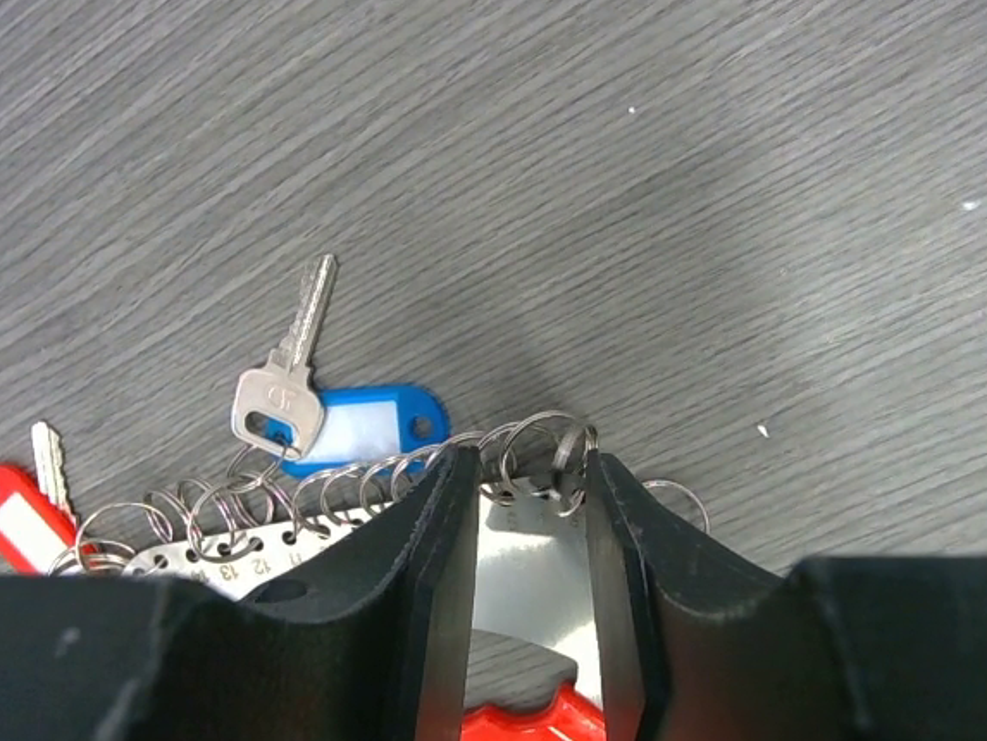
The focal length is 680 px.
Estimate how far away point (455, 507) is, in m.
0.11
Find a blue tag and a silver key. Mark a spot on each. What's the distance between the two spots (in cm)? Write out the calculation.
Blue tag: pixel (374, 423), depth ≈ 17.0 cm
Silver key: pixel (45, 438), depth ≈ 18.8 cm
Difference across the image ≈ 9.8 cm
Depth difference = 18.8 - 17.0 = 1.8 cm
Distance = sqrt(difference across the image^2 + depth difference^2) = sqrt(9.8^2 + 1.8^2) = 10.0 cm
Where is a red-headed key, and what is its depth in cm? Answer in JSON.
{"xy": [33, 533], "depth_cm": 19.1}
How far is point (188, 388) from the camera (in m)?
0.18
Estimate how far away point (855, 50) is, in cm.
14.0
